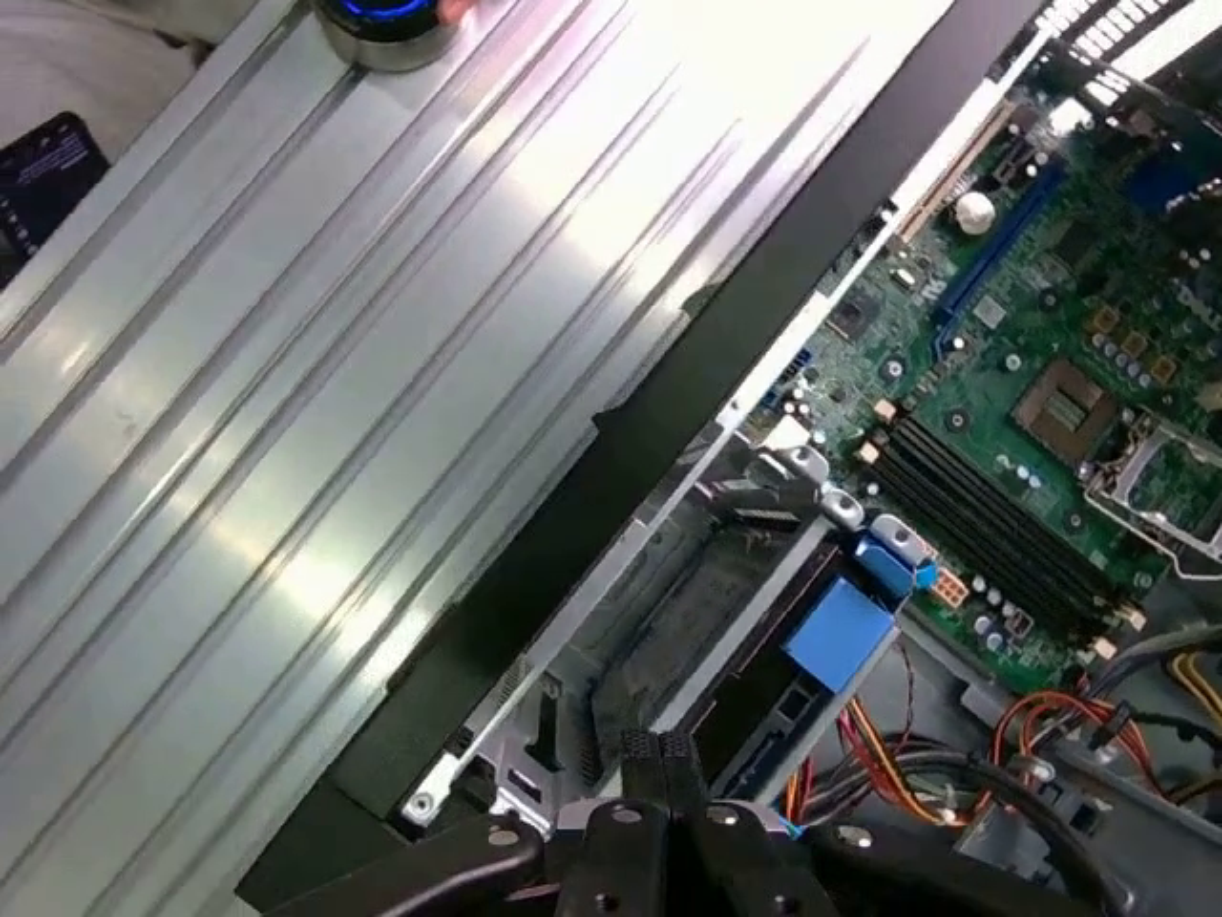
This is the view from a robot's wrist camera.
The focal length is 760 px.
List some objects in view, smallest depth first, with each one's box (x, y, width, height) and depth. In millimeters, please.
1. black RAM slot: [874, 457, 233, 185], 349 mm
2. black RAM slot: [892, 437, 219, 176], 351 mm
3. black RAM slot: [895, 418, 220, 188], 351 mm
4. green motherboard: [766, 136, 456, 556], 361 mm

